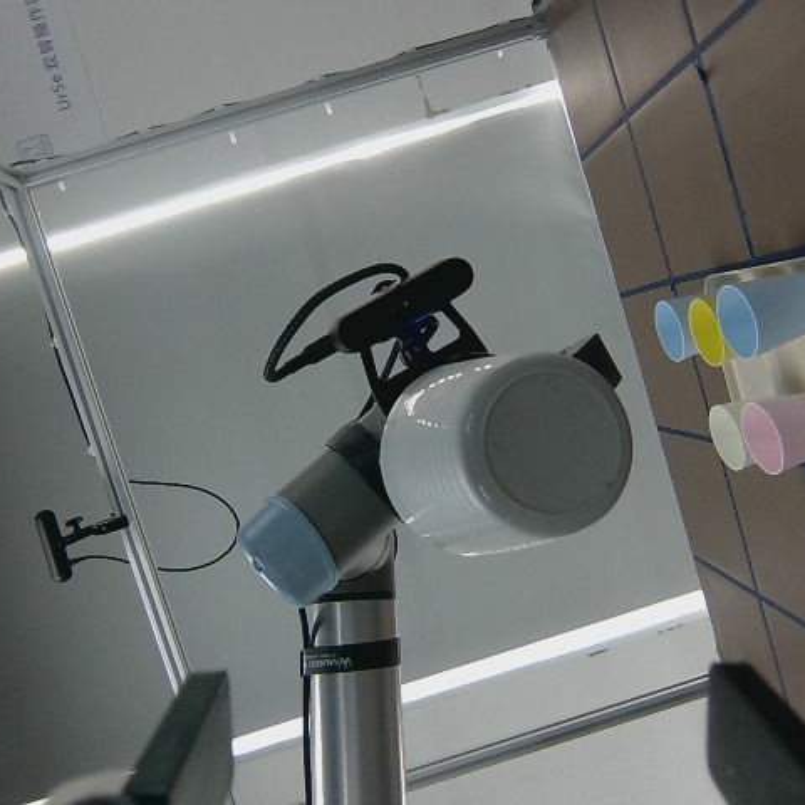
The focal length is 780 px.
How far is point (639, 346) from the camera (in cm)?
131.0
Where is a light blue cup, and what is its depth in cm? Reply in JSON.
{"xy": [768, 311], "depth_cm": 73.5}
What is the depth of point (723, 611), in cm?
129.1
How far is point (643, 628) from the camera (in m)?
2.611
